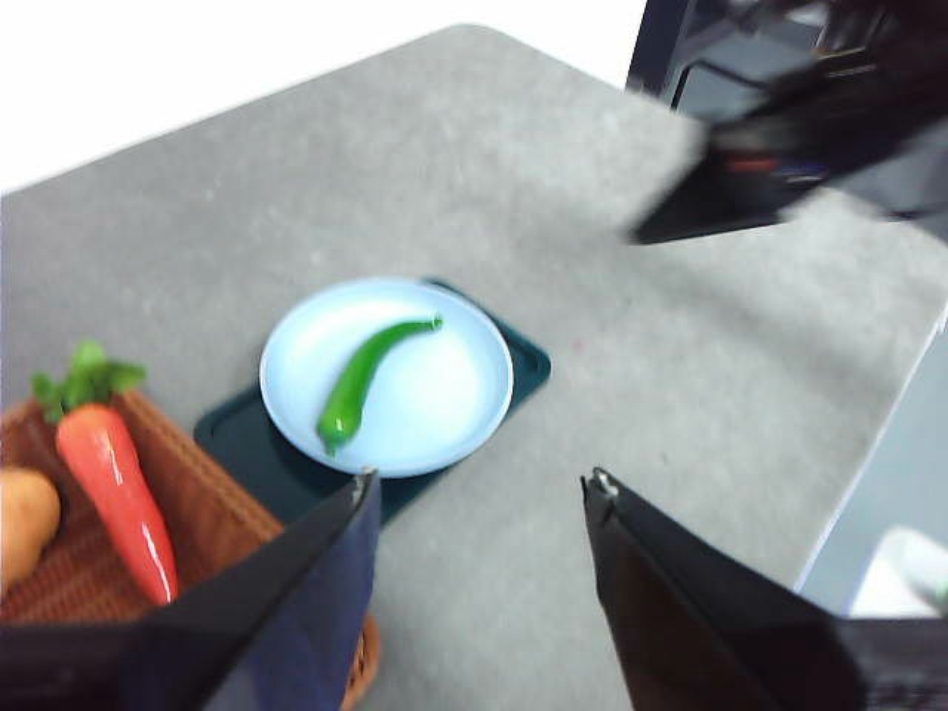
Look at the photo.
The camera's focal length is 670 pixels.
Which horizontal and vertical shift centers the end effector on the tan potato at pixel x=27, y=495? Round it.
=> Left 28 centimetres / down 15 centimetres
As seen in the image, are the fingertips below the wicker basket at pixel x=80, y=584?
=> No
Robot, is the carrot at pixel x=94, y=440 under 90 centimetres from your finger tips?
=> Yes
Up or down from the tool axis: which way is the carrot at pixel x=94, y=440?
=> Down
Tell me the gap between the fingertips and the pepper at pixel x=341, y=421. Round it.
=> 40 centimetres
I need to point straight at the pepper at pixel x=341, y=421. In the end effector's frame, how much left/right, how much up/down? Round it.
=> Left 11 centimetres / down 15 centimetres
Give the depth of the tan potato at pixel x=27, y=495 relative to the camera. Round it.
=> 41 centimetres
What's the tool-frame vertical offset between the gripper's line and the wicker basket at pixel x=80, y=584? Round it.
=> Down 21 centimetres
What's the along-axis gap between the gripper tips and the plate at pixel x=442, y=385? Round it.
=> 41 centimetres
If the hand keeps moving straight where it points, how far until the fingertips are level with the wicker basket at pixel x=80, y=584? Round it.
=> 23 centimetres
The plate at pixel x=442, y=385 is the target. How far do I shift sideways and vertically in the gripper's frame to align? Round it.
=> Left 4 centimetres / down 15 centimetres
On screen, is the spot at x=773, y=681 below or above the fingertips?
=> Below
